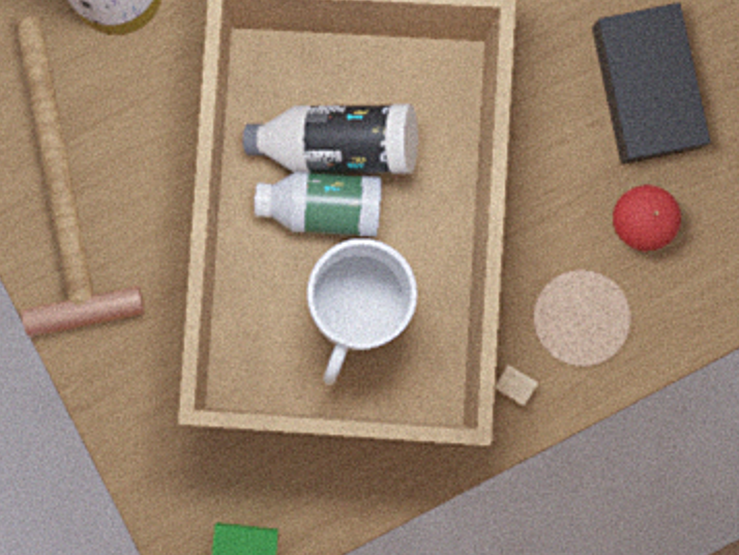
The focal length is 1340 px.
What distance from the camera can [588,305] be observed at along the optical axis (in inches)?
49.28

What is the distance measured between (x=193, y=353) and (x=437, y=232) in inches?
10.62

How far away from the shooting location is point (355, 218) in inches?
47.30

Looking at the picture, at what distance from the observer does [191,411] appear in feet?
3.66

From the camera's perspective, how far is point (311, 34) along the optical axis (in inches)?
49.72

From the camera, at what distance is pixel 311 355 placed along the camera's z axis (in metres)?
1.24

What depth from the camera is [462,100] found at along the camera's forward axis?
126.3cm

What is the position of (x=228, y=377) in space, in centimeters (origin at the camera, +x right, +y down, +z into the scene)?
(-13.0, 9.3, 123.6)

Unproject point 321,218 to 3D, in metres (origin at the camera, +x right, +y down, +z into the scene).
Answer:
(-0.043, -0.053, 1.201)

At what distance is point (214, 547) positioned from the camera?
1.20 metres

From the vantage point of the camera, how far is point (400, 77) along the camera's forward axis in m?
1.26

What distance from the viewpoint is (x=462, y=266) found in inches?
49.27

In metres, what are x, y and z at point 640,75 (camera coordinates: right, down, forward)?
(0.243, -0.182, 1.239)

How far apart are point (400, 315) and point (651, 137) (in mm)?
275
